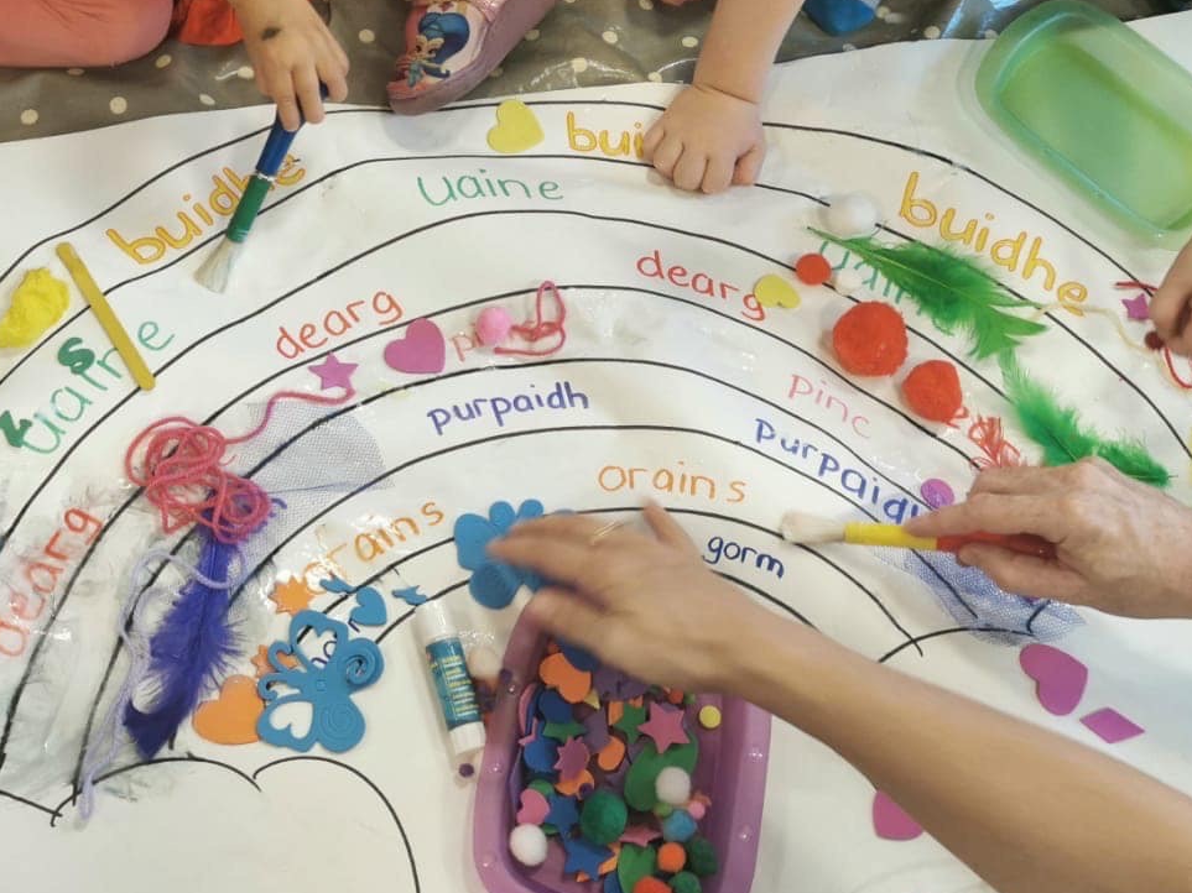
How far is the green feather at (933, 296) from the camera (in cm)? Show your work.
Edge pixels: (832, 235), (1000, 357)
True size ≈ 13.0 cm
Size in the image = √((1000 − 832)² + (357 − 235)²) = 208 px
Focal length ≈ 1370 px
Depth = focal length × true size ÷ size in the image = 1370 × 13.0 ÷ 208 = 85.6 cm
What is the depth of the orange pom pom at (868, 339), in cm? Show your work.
Edge pixels: (829, 339), (908, 339)
True size ≈ 4.8 cm
Size in the image = 908 − 829 = 79 px
Depth = focal length × true size ÷ size in the image = 1370 × 4.8 ÷ 79 = 83.2 cm
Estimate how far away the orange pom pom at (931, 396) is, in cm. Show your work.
Edge pixels: (932, 359), (933, 423)
True size ≈ 3.8 cm
Size in the image = √((933 − 932)² + (423 − 359)²) = 64 px
Depth = focal length × true size ÷ size in the image = 1370 × 3.8 ÷ 64 = 81.3 cm
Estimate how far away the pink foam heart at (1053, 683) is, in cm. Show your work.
Edge pixels: (1053, 646), (1053, 714)
True size ≈ 3.9 cm
Size in the image = 714 − 646 = 68 px
Depth = focal length × true size ÷ size in the image = 1370 × 3.9 ÷ 68 = 78.6 cm
